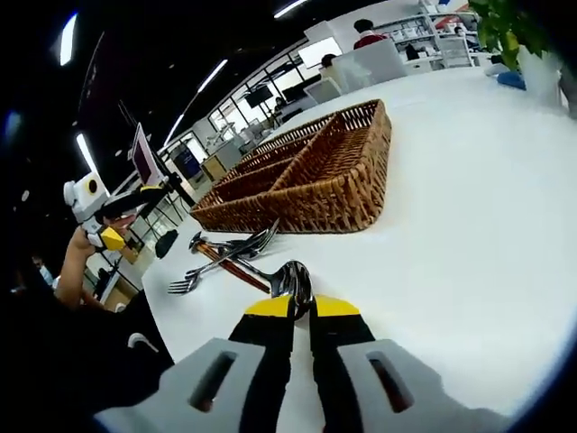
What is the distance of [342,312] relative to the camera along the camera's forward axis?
0.08 metres

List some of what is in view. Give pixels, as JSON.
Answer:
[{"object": "spoon", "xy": [293, 279]}]

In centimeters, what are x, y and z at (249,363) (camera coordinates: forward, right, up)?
(4.6, -1.6, -4.9)

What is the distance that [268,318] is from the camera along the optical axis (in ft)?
0.26

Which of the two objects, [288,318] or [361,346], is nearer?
[361,346]

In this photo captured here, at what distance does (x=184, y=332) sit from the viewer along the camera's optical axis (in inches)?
6.47

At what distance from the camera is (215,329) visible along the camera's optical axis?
0.584 ft

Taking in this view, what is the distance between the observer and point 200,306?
0.661ft

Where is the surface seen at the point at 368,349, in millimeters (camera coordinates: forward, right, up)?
(52, 25, -50)

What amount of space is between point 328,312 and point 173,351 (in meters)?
0.20

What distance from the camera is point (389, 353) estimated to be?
0.05 metres

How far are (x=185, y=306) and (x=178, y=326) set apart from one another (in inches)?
1.27

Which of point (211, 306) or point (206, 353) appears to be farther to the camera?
point (211, 306)

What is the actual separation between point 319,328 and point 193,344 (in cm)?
18.6

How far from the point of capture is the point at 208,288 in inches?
8.99

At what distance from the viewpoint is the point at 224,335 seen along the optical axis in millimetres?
174

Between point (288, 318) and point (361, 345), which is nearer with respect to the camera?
point (361, 345)
